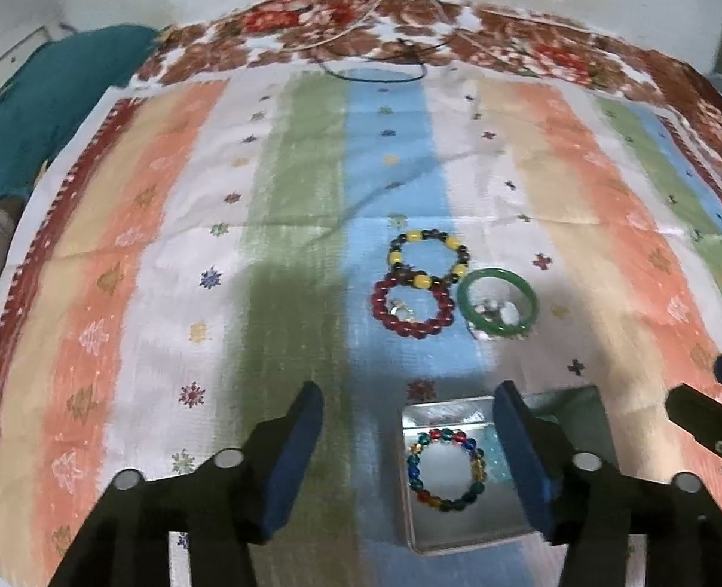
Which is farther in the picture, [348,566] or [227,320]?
[227,320]

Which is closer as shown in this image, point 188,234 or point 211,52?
point 188,234

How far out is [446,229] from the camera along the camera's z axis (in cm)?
36.6

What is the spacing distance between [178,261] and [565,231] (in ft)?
1.373

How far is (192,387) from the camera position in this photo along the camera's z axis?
0.274m

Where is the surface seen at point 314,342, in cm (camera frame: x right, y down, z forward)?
(-3.8, 4.0, 30.0)

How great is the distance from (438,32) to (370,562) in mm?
898

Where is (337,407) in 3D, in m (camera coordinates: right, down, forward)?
(-0.019, 0.086, 0.269)

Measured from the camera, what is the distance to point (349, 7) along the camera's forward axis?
0.684 m

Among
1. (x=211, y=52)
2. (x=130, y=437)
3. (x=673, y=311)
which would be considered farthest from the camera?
(x=211, y=52)

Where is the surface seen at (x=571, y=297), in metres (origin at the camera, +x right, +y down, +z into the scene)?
(0.205, 0.003, 0.318)

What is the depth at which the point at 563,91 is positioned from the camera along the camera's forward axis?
0.578 m

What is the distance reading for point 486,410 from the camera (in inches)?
9.13

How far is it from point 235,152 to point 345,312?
285 millimetres

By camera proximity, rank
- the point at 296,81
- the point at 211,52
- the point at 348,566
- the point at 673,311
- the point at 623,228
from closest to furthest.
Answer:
1. the point at 348,566
2. the point at 673,311
3. the point at 623,228
4. the point at 296,81
5. the point at 211,52

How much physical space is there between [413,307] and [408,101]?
1.188 feet

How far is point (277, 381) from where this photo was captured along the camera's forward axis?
27.9 cm

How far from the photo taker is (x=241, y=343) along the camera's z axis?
0.298 m

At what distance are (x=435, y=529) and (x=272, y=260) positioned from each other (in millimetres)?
272

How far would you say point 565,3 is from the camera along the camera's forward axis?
638 mm

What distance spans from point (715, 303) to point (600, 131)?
36.8 cm

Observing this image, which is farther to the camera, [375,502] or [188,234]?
[188,234]

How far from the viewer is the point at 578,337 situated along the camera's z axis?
0.295 meters
